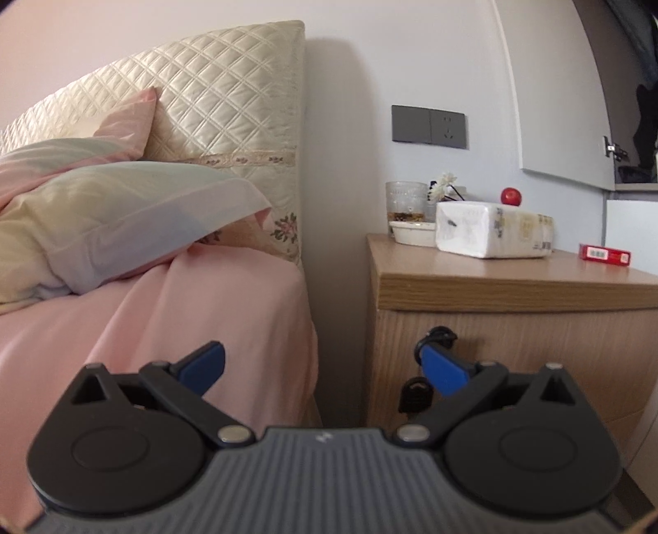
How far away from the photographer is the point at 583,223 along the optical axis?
0.588 m

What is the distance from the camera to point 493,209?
26.2 cm

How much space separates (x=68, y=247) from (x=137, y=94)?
1.607ft

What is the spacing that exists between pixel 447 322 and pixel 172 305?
191 mm

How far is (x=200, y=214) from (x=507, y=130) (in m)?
0.681

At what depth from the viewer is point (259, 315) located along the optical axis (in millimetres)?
267

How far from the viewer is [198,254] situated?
12.11 inches

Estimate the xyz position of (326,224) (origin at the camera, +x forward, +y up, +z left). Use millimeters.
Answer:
(636, 103, 1)

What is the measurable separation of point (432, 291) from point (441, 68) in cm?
63.5

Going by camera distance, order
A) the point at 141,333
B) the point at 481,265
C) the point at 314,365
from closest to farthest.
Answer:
the point at 141,333 < the point at 481,265 < the point at 314,365

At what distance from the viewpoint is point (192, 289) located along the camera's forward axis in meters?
0.223

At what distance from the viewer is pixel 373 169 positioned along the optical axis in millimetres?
611

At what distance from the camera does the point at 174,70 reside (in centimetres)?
46.4

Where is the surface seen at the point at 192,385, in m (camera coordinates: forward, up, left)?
(0.100, -0.042, 0.050)

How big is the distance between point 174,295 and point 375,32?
2.339 ft

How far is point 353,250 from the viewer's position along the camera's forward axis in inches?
25.31

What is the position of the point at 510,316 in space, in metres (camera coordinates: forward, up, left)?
(0.199, -0.033, -0.138)

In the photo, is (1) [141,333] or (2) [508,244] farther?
(2) [508,244]

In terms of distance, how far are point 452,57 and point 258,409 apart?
0.780 m

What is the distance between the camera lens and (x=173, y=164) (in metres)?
0.296

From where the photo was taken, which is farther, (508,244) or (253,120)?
(253,120)

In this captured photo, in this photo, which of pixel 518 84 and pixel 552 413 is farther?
pixel 518 84

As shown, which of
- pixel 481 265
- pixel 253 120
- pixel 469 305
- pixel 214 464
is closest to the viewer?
pixel 214 464
